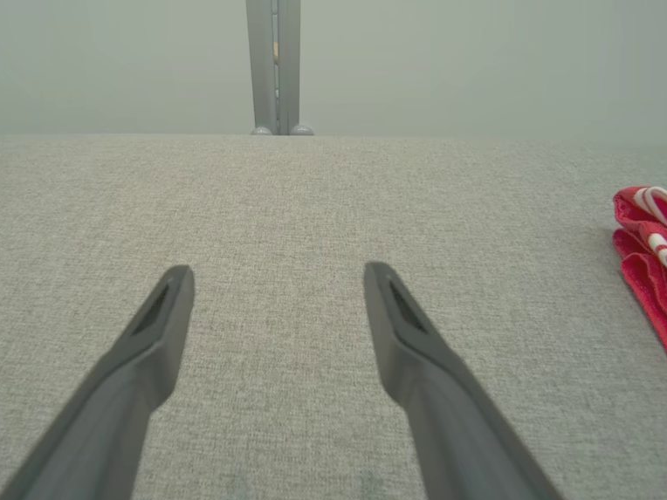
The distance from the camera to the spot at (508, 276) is 0.25 metres.
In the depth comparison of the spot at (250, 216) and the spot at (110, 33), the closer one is the spot at (250, 216).
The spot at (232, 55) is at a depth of 0.63 metres.
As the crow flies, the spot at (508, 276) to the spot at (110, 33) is 0.64 metres.
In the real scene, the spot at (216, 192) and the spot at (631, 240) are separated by 0.25 metres, point to point.
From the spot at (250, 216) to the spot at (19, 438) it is 0.17 metres.
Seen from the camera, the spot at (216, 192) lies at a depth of 0.30 metres.
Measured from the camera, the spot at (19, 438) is 0.16 metres away.
